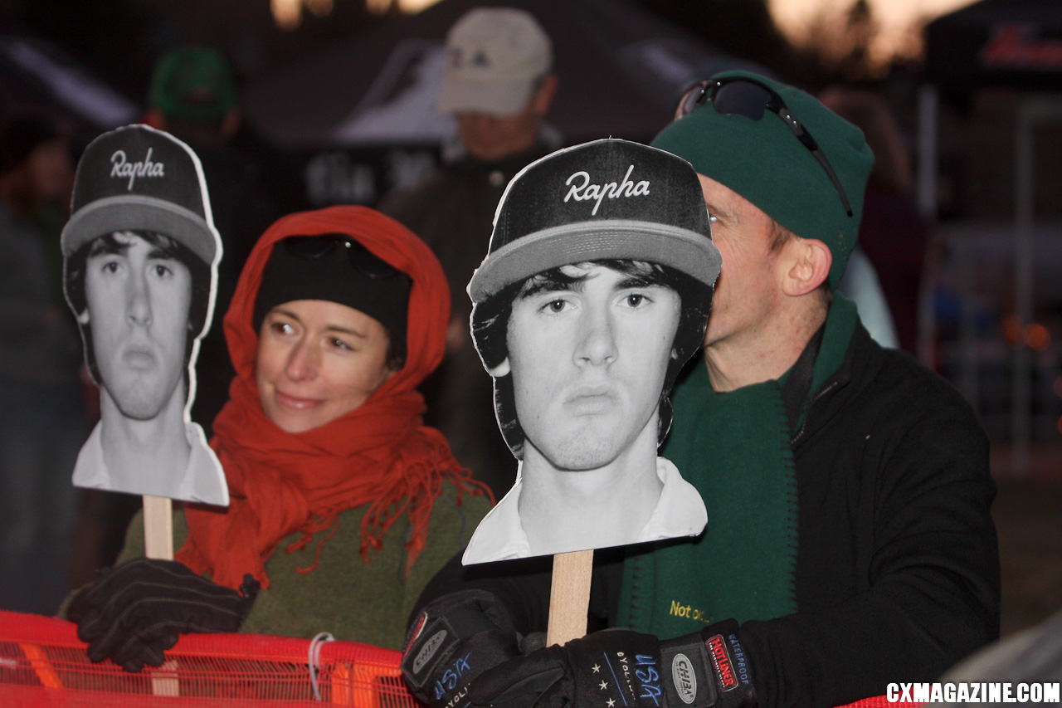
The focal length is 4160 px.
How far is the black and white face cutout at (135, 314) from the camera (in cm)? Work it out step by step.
Opposite edges: (139, 124), (149, 496)
Real size: about 35.8 cm
Size in the image = sqrt((149 - 139)^2 + (496 - 124)^2) = 372 px
Depth = focal length * real size / size in the image = 4160 * 35.8 / 372 = 400.3 cm
